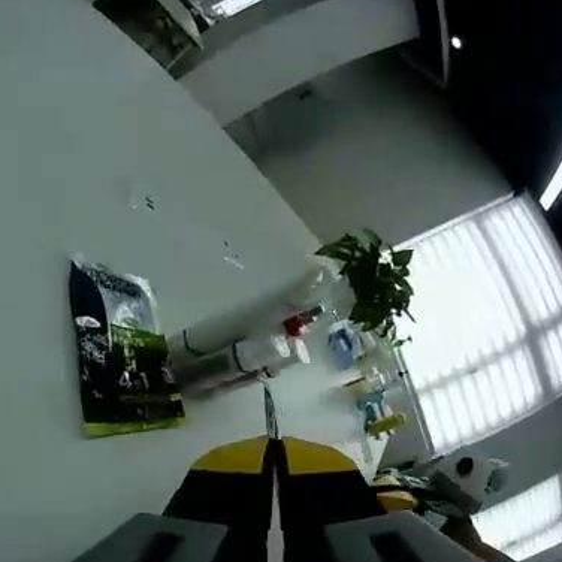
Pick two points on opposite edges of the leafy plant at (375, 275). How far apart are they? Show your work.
Actual span ≈ 31.2 cm
Edge pixels: (357, 238), (396, 316)
Span in pixels = sqrt((396 - 357)^2 + (316 - 238)^2) = 87 px
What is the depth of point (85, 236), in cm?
26.9
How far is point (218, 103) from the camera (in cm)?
232.3
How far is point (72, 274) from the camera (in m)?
0.232
